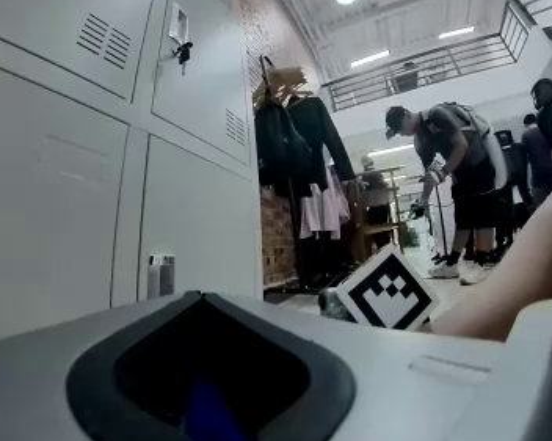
The spot at (126,104) vs the spot at (174,96): is the first one nearer the camera? Yes or no?

yes

The spot at (231,66) vs the spot at (5,292): is the first one nearer the camera? Yes or no?

no

The spot at (273,105) vs the spot at (334,181): is the first one nearer the camera? Yes or no?

yes

how far away is the spot at (195,259) from the camera in this shot
[cm]

approximately 30.5 centimeters

Now find how far the spot at (231,66) is from the spot at (5,292). [cm]

approximately 57.0 centimeters

